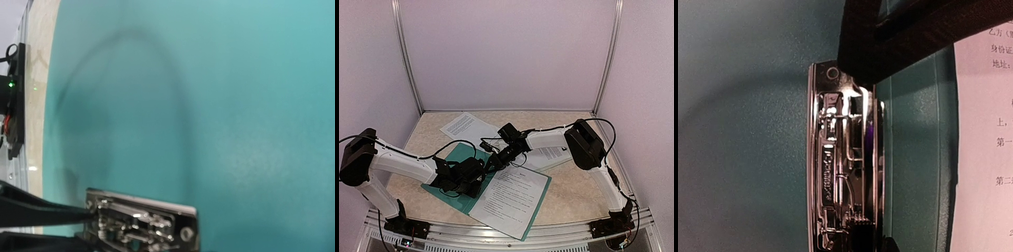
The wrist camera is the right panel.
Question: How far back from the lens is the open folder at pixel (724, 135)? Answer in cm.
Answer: 10.8

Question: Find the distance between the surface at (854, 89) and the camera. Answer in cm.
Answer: 10.0

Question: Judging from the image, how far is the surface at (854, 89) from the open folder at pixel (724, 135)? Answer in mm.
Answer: 67

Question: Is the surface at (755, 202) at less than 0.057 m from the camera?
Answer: No

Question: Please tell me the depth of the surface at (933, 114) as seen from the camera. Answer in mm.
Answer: 98

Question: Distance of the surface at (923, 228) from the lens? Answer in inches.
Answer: 3.7

